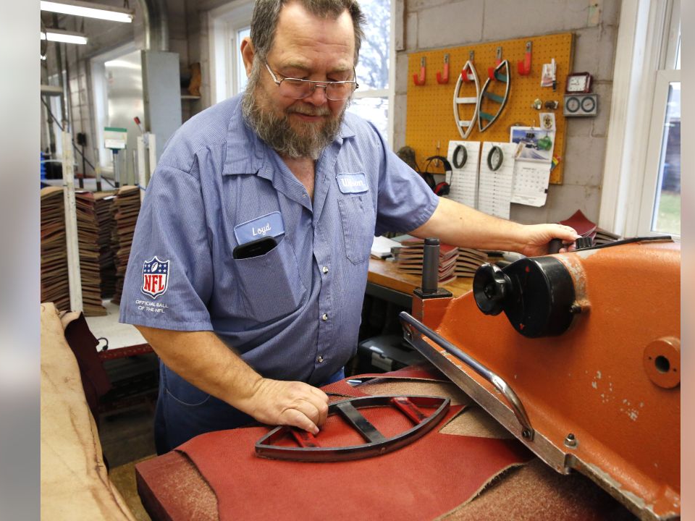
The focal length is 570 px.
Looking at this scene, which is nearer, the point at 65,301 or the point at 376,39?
the point at 65,301

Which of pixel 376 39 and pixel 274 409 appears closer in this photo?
pixel 274 409

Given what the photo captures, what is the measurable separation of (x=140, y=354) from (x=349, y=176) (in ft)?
6.04

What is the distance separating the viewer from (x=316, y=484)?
82cm

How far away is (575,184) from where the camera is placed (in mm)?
2553

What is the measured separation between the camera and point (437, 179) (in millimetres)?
3179

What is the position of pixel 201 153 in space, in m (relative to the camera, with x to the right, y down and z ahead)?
(-0.32, -0.23, 1.26)

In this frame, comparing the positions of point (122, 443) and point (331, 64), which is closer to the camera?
point (331, 64)

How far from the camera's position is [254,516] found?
2.48 feet

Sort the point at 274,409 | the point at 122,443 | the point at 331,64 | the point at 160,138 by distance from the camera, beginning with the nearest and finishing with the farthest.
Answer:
the point at 274,409 → the point at 331,64 → the point at 122,443 → the point at 160,138

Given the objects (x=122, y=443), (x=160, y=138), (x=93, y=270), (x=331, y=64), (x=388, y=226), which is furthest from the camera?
(x=160, y=138)

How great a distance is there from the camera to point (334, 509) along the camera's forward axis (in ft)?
2.51

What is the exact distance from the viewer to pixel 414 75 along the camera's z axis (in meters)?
3.21

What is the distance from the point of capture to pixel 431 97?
3145mm

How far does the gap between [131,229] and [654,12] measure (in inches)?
121

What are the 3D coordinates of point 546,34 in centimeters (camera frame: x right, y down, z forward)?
(89, -101, 254)

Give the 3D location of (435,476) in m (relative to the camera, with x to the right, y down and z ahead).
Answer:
(0.13, 0.32, 0.85)

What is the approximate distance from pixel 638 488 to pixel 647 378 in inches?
5.5

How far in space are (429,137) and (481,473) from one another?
256 centimetres

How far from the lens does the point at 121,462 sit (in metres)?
2.77

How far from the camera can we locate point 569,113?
8.12ft

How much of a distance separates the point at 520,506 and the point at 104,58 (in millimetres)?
8496

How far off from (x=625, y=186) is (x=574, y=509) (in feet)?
6.53
